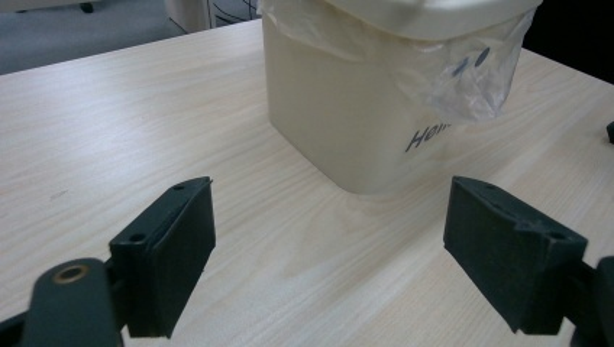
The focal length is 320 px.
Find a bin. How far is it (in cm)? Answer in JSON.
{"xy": [391, 68], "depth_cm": 16.8}
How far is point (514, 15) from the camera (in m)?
0.18
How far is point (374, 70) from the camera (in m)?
0.17
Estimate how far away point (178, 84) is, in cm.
33.8
